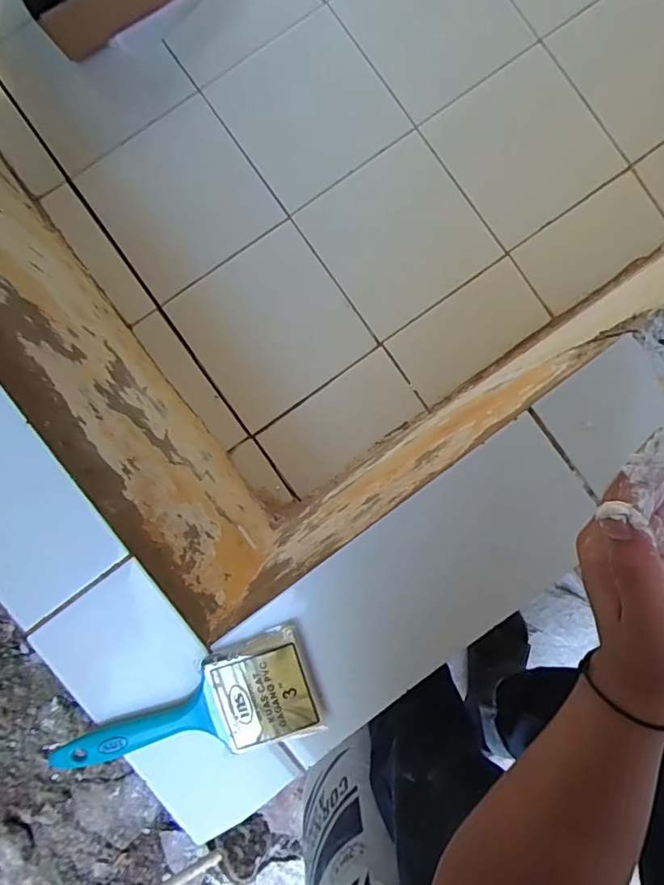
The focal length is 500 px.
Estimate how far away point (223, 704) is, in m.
0.365
